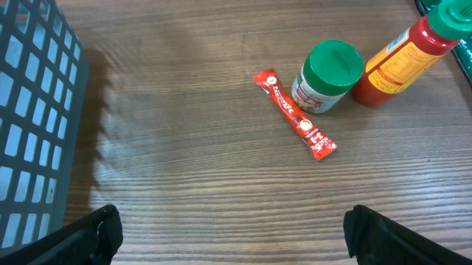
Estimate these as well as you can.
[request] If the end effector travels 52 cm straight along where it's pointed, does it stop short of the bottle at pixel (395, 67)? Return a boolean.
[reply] false
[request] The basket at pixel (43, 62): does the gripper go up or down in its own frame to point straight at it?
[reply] Shift up.
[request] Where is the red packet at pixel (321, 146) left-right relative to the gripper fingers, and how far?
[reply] Around 11.6 cm to the right.
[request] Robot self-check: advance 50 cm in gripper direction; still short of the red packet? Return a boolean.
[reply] false
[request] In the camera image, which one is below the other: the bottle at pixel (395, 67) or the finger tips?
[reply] In the camera image, the finger tips are below the bottle at pixel (395, 67).
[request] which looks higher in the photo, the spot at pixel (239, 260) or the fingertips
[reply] The fingertips are higher in the photo.
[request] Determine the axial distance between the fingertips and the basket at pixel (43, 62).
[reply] About 17.7 cm, forward only.
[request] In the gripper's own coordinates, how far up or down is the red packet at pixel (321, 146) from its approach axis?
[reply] Move the gripper 8.6 cm down.
